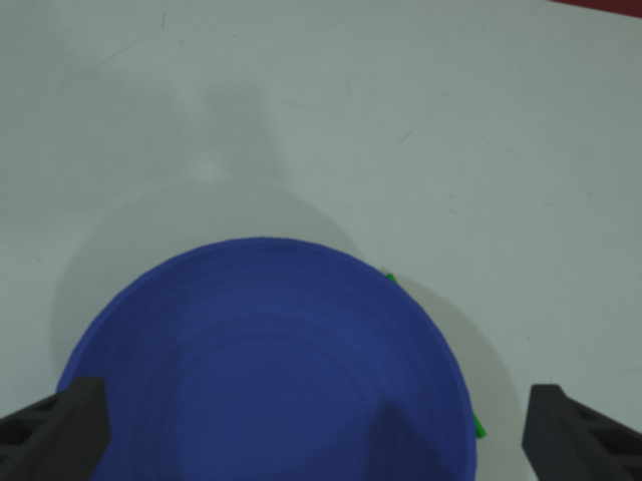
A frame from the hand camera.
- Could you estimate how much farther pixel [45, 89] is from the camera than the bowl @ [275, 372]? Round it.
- 7 cm
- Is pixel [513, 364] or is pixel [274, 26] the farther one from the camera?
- Pixel [274, 26]
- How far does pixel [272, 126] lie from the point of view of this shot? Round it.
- 27 cm
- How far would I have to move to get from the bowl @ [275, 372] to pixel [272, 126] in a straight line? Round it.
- 13 cm
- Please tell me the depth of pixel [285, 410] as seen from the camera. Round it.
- 19 cm
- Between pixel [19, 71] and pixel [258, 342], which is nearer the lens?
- Pixel [258, 342]
